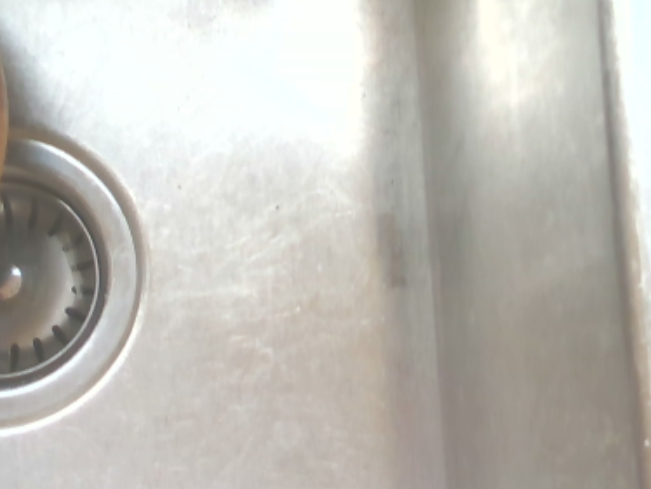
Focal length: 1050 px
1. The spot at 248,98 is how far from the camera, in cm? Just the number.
40.8
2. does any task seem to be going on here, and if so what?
nothing clear, maybe dishwashing
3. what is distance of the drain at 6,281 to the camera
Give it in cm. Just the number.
40.2
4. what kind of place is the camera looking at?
it's looking down into a scratched stainless steel sink.
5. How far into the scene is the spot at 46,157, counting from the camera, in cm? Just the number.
40.1
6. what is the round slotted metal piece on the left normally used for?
catching food scraps while water drains
